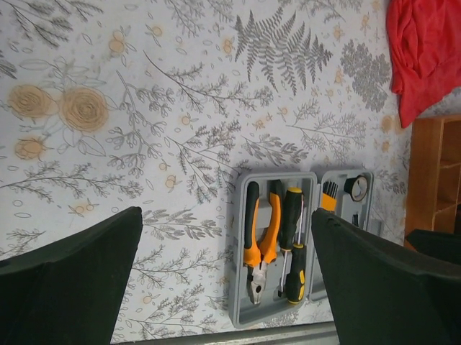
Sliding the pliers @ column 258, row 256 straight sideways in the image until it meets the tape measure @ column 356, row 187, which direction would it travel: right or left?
Right

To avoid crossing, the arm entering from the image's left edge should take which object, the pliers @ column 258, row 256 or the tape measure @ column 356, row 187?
The pliers

